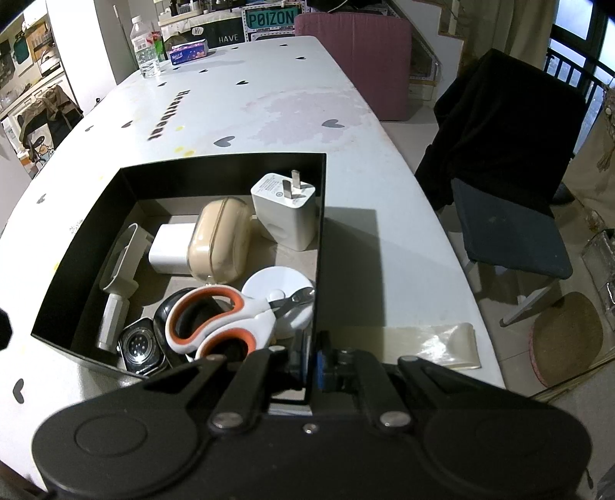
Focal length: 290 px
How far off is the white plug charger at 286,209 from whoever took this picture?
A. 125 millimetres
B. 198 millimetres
B
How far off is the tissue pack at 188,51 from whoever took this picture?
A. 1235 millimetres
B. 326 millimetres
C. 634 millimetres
C
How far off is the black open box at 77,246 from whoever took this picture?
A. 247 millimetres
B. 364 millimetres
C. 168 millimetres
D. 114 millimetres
C
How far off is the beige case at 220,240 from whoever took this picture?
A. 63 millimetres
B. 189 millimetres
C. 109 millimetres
B
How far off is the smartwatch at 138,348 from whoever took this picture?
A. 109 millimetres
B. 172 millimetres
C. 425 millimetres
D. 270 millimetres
B
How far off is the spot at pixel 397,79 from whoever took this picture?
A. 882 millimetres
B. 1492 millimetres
B
